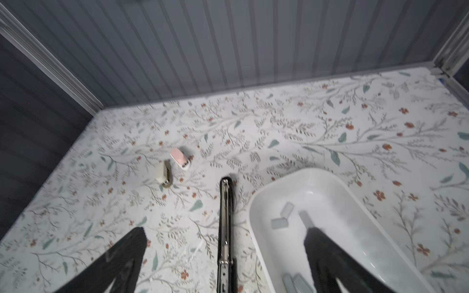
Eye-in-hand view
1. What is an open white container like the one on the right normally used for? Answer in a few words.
Holding small items
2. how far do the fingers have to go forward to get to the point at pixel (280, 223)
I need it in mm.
141 mm.
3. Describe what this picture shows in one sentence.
A gripper's dark fingers reach over a surface with a leafy floral pattern, where there is a white container holding a few small grey pieces, a long black strip-like object and two small blocks, with dark ribbed panels behind.
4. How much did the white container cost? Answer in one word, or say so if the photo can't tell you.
Unknown
